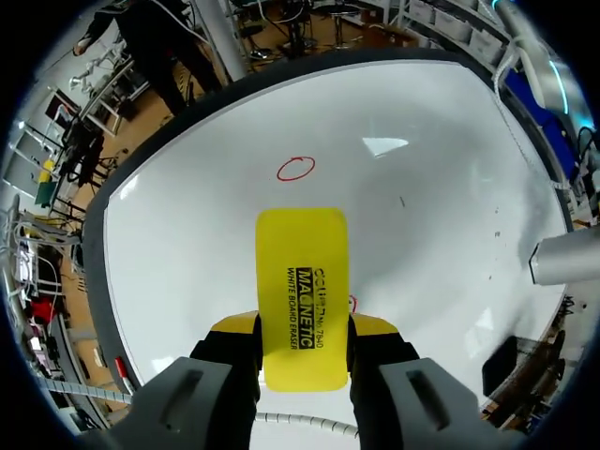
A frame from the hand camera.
Quick check: how far is the point at (278,304) from the eraser near (302,292)?
=> 0.013 meters.
The point at (280,287) is further than the point at (440,372) by how much?
1) 0.048 meters 2) 0.086 meters 3) 0.157 meters 4) 0.026 meters
=> 1
What's the z-distance of the point at (273,217) from the camera?
1) 0.196 meters 2) 0.045 meters 3) 0.022 meters 4) 0.094 meters
=> 4
Estimate how far from the lens the eraser near (302,292) is.
1) 0.029 meters 2) 0.051 meters 3) 0.089 meters
=> 3
I'm trying to tell which is farther from the camera, the point at (278,172) or the point at (278,304).
1) the point at (278,304) 2) the point at (278,172)
=> 2
I'm checking: the point at (140,166) further than 0.2 meters from the camera?
1) No 2) Yes
=> 2
the depth at the point at (157,140)?
1) 0.259 meters 2) 0.522 meters
=> 1
Give me the direct distance from the point at (280,287) to the point at (440,372).
1) 0.259 meters 2) 0.078 meters 3) 0.142 meters
=> 2
